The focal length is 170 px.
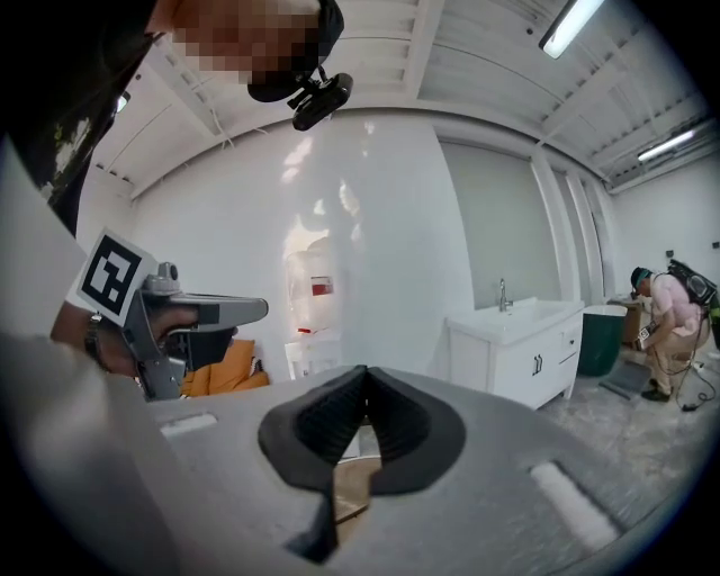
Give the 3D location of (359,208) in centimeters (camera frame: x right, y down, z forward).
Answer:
(-2.5, -55.4, 118.0)

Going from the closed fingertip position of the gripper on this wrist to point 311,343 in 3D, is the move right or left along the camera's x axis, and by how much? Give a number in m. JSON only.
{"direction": "left", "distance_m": 0.262}

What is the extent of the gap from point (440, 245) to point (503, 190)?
3.879 feet

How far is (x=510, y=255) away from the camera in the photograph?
4.374 ft

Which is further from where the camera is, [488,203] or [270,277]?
[488,203]

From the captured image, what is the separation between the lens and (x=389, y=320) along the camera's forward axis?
1.152 m

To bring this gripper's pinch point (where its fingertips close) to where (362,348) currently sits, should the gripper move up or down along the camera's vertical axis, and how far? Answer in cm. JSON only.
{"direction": "down", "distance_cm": 39.6}

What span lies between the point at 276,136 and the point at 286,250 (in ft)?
3.948

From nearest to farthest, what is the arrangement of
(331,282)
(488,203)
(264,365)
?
(331,282)
(264,365)
(488,203)

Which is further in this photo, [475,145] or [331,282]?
[475,145]

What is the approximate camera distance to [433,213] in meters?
1.183

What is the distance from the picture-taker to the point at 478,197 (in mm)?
1340

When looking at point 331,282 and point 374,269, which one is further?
point 374,269

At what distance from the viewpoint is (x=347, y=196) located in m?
1.184

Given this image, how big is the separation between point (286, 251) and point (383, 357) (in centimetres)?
103.7

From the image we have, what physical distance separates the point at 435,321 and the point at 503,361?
1.743 ft

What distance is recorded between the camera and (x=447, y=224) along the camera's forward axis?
1181 millimetres

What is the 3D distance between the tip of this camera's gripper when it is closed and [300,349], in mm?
840

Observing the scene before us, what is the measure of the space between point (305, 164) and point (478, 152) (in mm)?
1833

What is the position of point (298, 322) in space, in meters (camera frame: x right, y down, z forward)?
(-0.367, 0.218, 0.923)

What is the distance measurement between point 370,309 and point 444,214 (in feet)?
3.033

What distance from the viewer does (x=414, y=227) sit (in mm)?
1176

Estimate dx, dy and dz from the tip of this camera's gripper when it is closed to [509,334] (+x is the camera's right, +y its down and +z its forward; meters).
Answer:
(0.721, 0.194, 0.553)

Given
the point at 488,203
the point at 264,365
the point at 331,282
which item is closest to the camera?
the point at 331,282

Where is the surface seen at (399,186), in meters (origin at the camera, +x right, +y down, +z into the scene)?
(0.286, -0.759, 1.189)

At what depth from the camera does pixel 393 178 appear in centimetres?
119.2

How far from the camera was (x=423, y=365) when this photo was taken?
1.145 m
